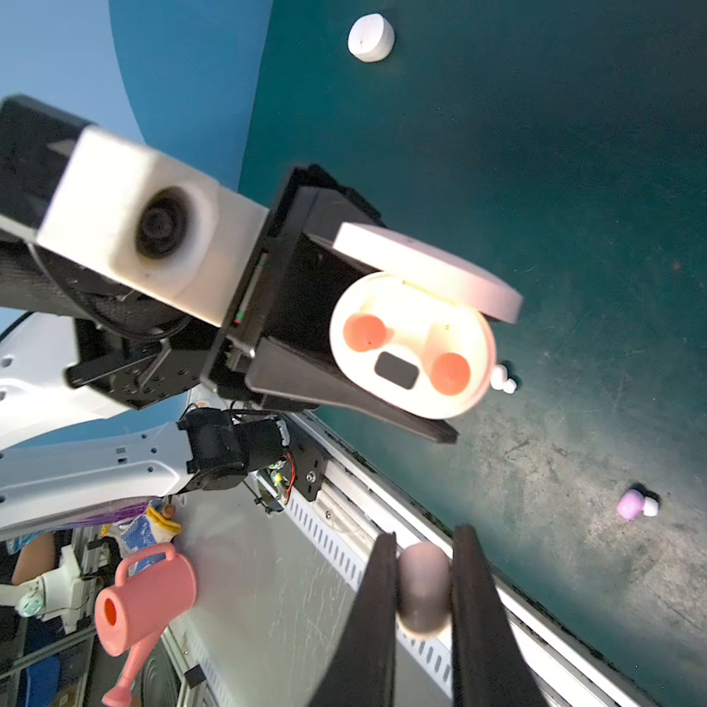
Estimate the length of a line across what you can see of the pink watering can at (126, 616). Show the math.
Real span: about 11.7 cm
Opposite edges: (97, 598), (159, 637)
Span in pixels = sqrt((159 - 97)^2 + (637 - 598)^2) = 73 px
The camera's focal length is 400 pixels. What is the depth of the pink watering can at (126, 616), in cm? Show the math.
Depth = focal length * real span / span in pixels = 400 * 11.7 / 73 = 64.1 cm
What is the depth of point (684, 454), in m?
0.28
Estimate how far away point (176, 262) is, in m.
0.11
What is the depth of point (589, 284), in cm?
32.7
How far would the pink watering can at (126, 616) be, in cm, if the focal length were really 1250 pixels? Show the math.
Depth = focal length * real span / span in pixels = 1250 * 11.7 / 73 = 200.3 cm
